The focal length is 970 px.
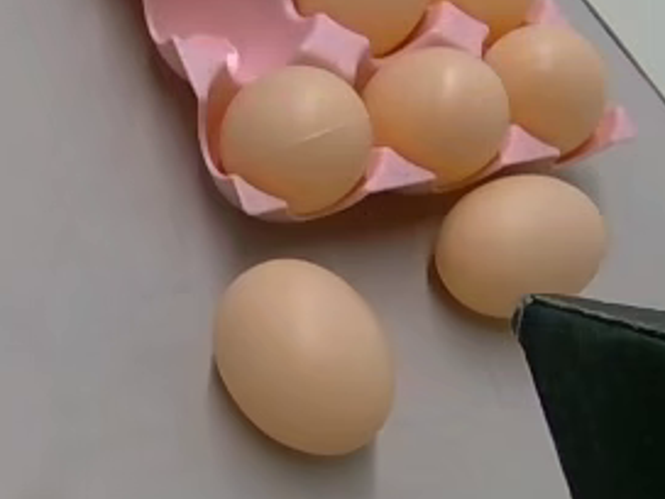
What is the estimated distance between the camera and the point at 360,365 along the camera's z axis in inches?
8.83

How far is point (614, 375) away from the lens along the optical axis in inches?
3.57

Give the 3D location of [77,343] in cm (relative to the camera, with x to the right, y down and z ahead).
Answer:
(-6.2, 2.3, 22.9)

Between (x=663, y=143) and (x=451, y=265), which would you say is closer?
(x=451, y=265)

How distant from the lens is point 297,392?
0.22m

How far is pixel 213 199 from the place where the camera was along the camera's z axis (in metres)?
0.27

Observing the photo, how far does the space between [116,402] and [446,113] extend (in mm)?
117

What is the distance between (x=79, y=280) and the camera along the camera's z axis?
240 millimetres

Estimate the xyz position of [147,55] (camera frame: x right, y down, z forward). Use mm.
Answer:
(-58, -61, 298)

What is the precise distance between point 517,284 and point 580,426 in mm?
174

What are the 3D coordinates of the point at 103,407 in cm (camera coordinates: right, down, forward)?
(-5.3, 3.7, 22.1)

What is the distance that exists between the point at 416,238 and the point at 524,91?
0.05 metres

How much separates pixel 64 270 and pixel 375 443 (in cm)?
8.9

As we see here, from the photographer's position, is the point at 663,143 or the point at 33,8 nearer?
the point at 33,8

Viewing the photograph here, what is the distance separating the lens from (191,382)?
0.23m

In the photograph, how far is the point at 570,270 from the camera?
27.4cm

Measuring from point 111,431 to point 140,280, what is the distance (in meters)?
0.04

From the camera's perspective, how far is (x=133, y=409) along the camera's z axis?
22.5 centimetres

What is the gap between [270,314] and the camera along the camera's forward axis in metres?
0.23
